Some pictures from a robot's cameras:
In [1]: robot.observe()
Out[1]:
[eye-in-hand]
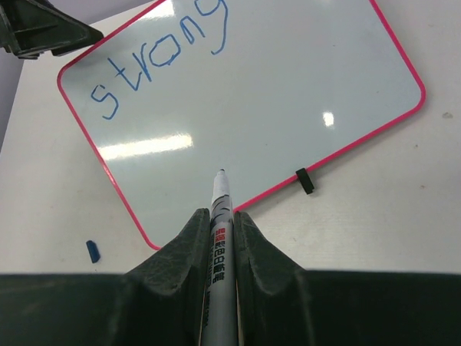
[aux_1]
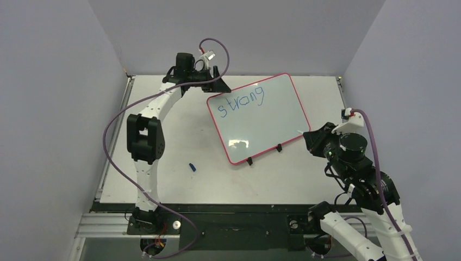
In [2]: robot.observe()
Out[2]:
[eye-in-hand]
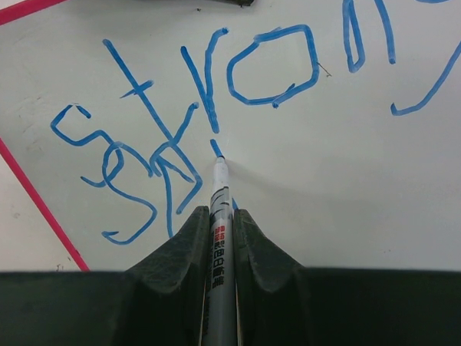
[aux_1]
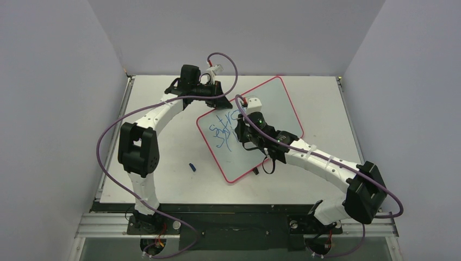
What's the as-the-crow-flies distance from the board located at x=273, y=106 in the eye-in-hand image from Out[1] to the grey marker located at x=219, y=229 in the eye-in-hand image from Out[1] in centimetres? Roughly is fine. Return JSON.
{"answer_cm": 34}

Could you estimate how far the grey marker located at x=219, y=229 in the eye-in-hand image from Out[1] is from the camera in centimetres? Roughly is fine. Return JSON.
{"answer_cm": 12}

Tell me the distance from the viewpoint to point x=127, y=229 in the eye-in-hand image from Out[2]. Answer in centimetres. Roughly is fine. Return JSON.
{"answer_cm": 21}

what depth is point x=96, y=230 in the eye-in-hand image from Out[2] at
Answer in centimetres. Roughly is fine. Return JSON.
{"answer_cm": 21}

